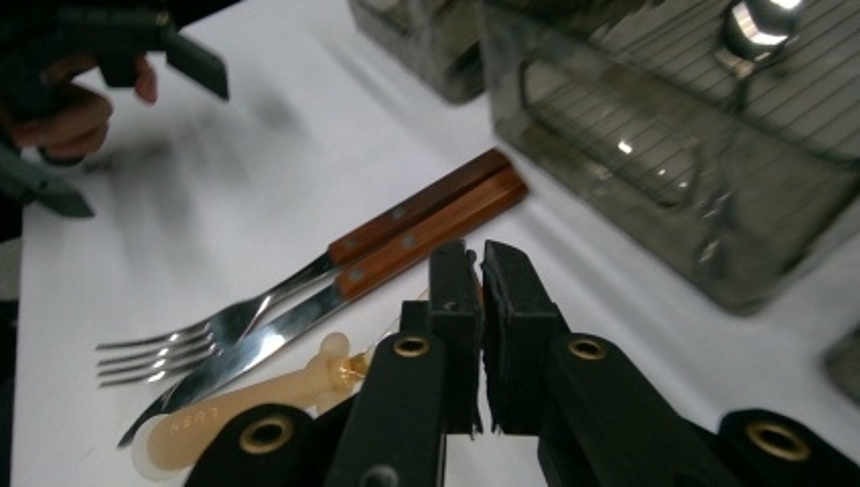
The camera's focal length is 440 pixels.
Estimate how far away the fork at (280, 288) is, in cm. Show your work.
True size: about 17.3 cm
Opposite edges: (101, 378), (437, 210)
Size in pixels = sqrt((437 - 101)^2 + (378 - 210)^2) = 376 px
Depth = focal length * true size / size in pixels = 440 * 17.3 / 376 = 20.2 cm
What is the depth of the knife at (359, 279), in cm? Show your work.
True size: about 19.2 cm
Opposite edges: (141, 416), (519, 179)
Size in pixels = sqrt((519 - 141)^2 + (416 - 179)^2) = 446 px
Depth = focal length * true size / size in pixels = 440 * 19.2 / 446 = 18.9 cm
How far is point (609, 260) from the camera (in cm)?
18.0
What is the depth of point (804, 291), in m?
0.16
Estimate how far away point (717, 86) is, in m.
0.23
